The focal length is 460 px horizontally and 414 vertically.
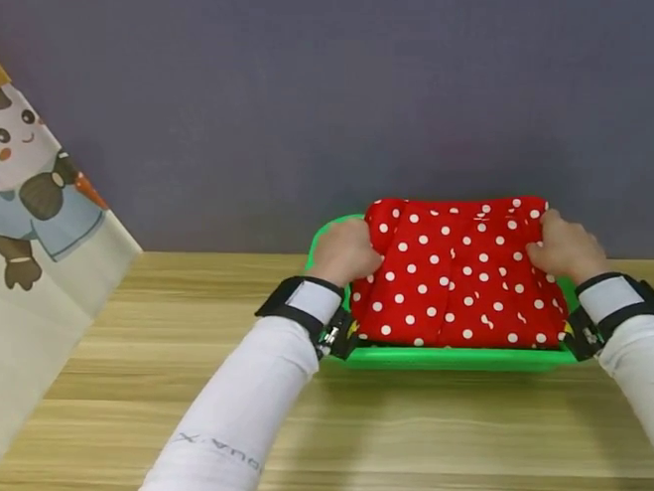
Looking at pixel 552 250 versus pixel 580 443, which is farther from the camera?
pixel 580 443

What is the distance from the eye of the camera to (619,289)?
1.158 feet

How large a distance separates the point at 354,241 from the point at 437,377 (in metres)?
0.234

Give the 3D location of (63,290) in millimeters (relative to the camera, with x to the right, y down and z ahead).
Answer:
(-340, 65, 672)

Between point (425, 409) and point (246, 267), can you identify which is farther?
point (246, 267)

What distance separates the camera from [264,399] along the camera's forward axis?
13.55 inches

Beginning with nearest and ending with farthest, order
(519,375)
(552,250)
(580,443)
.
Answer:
(552,250)
(580,443)
(519,375)

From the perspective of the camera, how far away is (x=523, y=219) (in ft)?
1.759

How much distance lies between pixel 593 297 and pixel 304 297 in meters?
0.247

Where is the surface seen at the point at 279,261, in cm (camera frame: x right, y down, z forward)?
(-7.9, 3.0, 81.5)

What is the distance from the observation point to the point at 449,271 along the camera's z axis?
1.830ft

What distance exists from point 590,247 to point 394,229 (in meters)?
0.227

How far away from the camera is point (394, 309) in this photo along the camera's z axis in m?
0.539

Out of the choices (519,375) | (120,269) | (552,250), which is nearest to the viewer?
(552,250)

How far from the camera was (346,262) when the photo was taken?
44.4cm

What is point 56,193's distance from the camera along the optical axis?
25.63 inches

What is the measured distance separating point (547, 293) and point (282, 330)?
31.9 cm

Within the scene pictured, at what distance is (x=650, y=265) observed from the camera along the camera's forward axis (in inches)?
26.92

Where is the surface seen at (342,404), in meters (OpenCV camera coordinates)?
(0.019, 0.214, 0.572)

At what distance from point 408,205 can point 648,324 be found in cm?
31.4

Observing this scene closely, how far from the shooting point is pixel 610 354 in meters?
0.344

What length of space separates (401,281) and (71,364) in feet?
1.473
